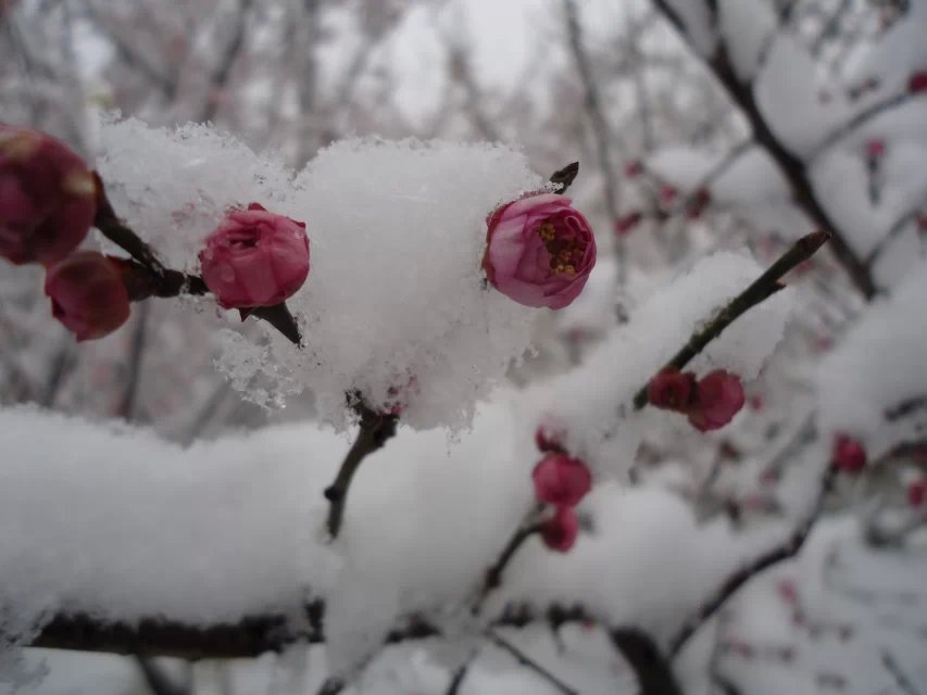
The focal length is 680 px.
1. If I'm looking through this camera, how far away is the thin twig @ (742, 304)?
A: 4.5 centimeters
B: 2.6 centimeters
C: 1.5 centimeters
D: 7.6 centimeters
D
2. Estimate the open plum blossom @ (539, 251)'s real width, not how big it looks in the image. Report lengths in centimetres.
1.0 centimeters
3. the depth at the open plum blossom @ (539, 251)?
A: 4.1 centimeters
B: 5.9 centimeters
B
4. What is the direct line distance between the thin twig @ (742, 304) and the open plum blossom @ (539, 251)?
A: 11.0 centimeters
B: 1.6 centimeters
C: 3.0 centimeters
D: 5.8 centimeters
C
